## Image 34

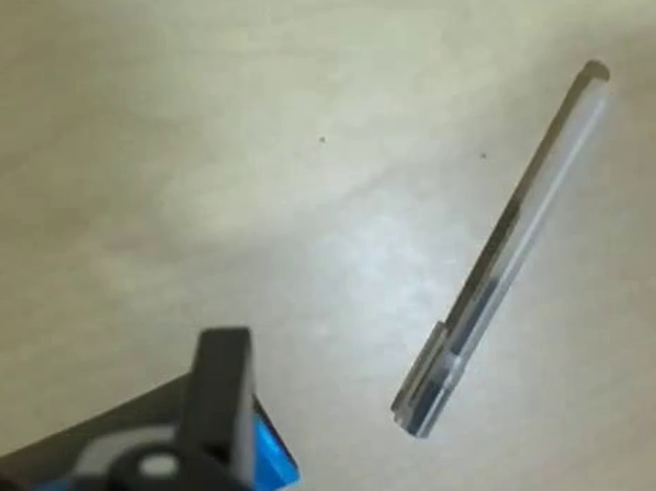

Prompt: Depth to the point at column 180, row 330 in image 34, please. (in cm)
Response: 34.7 centimeters

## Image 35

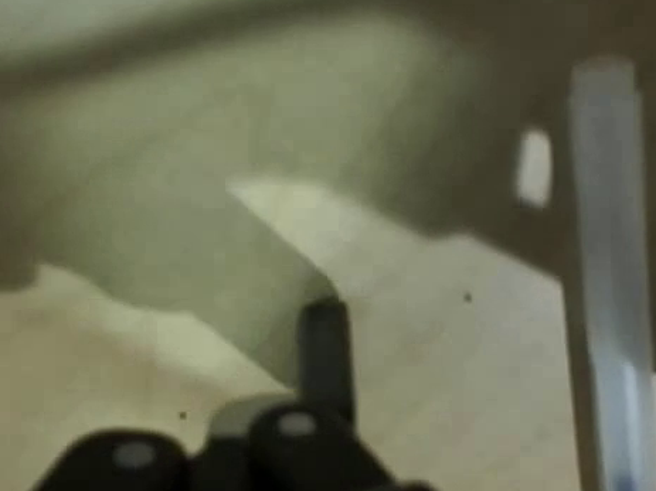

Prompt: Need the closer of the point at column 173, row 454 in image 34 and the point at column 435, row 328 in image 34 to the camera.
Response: The point at column 173, row 454 in image 34

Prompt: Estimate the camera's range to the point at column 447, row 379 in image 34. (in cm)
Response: 35.9 centimeters

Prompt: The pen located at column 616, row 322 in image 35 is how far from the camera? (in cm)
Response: 16.5 centimeters

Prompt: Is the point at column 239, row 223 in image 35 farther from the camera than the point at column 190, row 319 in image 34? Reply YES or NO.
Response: NO

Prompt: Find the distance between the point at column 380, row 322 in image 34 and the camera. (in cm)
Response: 35.3 centimeters

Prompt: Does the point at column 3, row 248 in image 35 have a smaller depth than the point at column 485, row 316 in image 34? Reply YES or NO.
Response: YES

